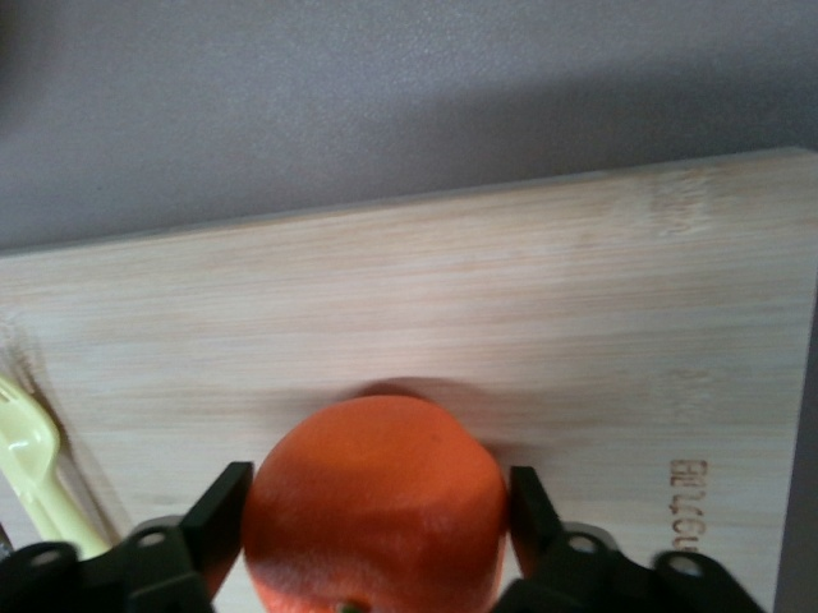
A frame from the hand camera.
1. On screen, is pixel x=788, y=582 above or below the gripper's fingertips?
below
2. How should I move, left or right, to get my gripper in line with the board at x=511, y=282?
right
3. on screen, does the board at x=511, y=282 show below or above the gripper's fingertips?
above
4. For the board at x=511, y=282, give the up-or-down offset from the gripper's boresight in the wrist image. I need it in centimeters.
7.2 cm up
